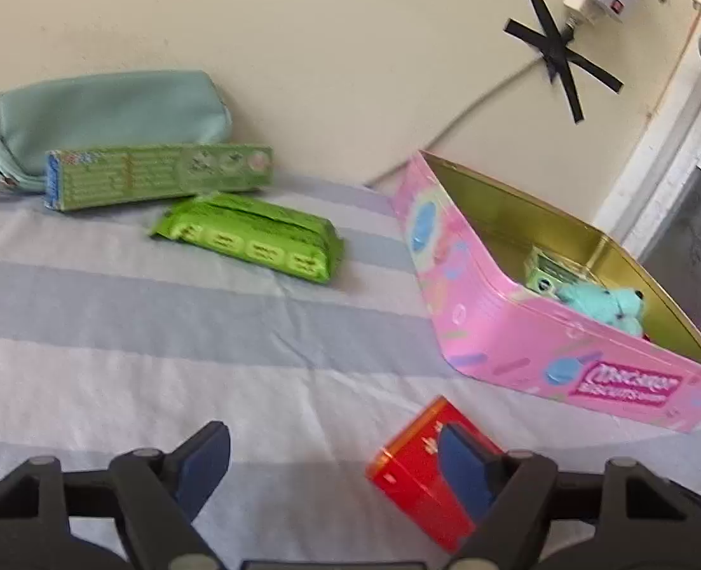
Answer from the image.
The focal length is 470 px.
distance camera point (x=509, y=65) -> Around 508 millimetres.
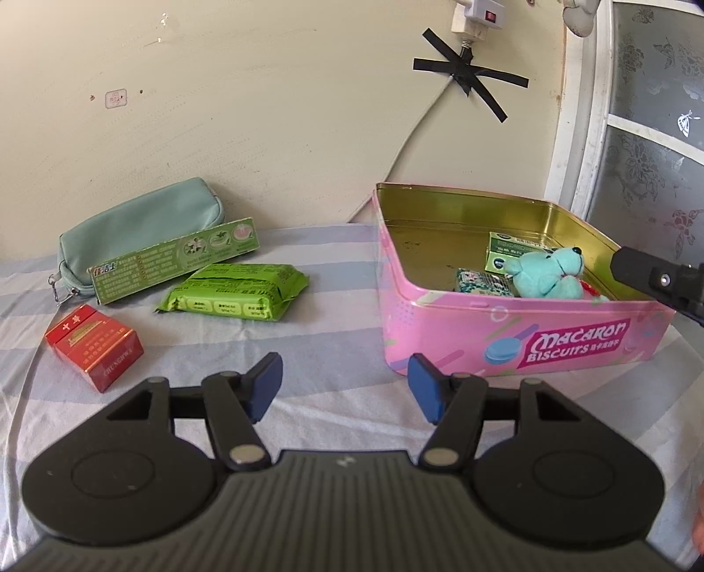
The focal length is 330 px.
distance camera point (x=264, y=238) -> Around 426 millimetres.
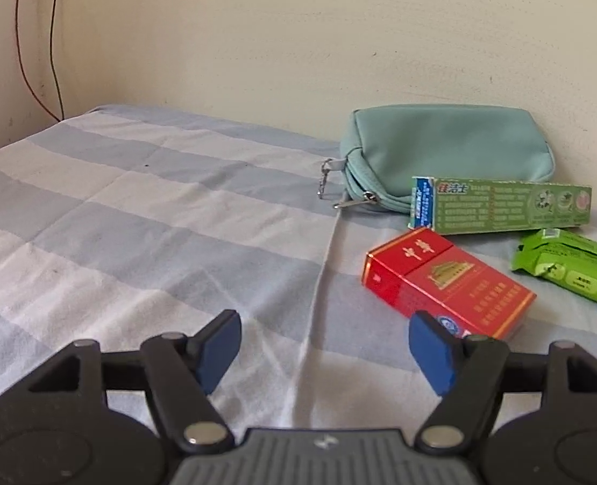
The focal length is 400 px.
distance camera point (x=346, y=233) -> Around 276 millimetres.
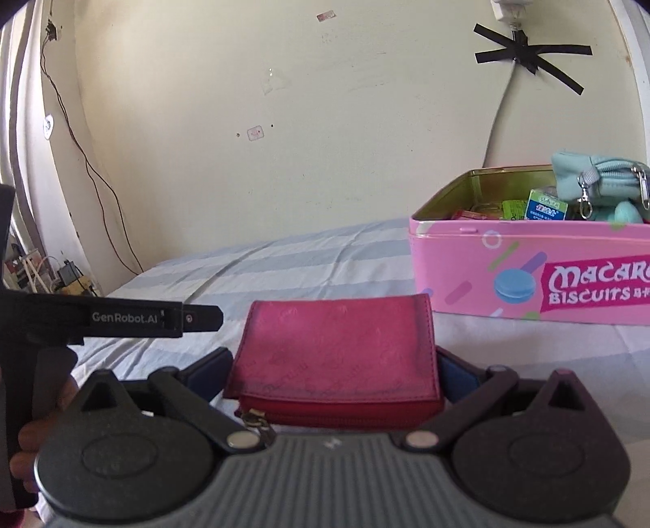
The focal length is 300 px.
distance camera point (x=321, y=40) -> Around 385 millimetres.
